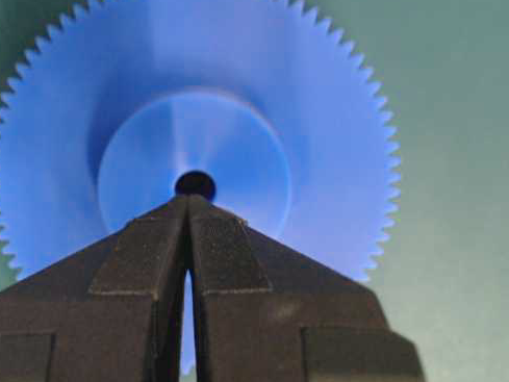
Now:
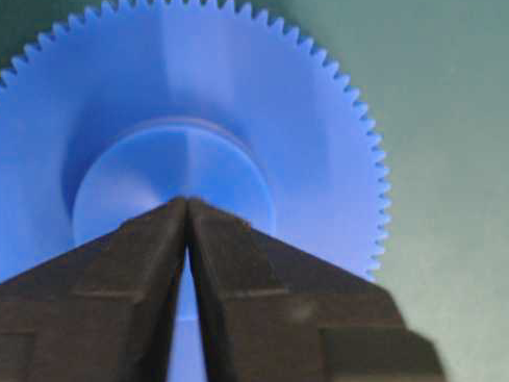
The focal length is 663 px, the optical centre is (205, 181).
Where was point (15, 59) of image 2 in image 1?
[39, 41]
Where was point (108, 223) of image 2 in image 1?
[129, 194]
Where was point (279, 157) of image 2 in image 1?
[295, 130]
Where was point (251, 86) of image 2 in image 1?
[266, 61]
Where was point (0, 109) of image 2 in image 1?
[25, 88]
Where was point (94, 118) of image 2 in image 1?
[115, 93]
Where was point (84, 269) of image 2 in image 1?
on the gripper
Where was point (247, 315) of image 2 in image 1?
on the gripper
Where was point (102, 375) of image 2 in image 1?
on the gripper
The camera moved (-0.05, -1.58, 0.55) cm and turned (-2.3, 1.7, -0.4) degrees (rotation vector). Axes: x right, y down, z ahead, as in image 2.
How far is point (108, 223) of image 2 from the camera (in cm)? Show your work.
Same point in image 1: (129, 194)
Lens distortion: small
Without the rotation = (129, 194) rotated by (2.3, -1.7, 0.4) degrees = (109, 167)
Parallax in y = 167 - 223 = -56 px
Pixels from centre = 167 - 181 = -14 px
Depth = (focal length × move down - pixels from centre × move ahead) / parallax = (663 × (-1.58) - (-14) × 0.55) / (-56) = (-1047.54 - (-7.7)) / (-56) = -1039.84 / (-56) = 18.6 cm
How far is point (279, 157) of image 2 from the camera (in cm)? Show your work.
Same point in image 1: (295, 130)
Lens distortion: small
Without the rotation = (295, 130) rotated by (2.3, -1.7, 0.4) degrees = (276, 104)
Parallax in y = 104 - 157 = -53 px
Pixels from centre = 104 - 181 = -77 px
Depth = (focal length × move down - pixels from centre × move ahead) / parallax = (663 × (-1.58) - (-77) × 0.55) / (-53) = (-1047.54 - (-42.35)) / (-53) = -1005.19 / (-53) = 19.0 cm
